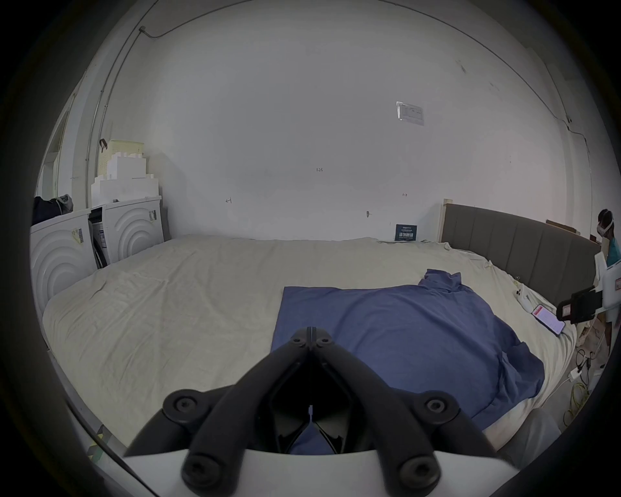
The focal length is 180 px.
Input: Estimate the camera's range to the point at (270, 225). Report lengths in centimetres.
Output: 124.4
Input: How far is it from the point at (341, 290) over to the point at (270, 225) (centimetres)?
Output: 84.3
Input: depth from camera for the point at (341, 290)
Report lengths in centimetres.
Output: 54.7
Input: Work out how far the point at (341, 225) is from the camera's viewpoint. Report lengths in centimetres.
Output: 123.1
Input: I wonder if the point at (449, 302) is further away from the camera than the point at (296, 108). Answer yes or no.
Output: No.
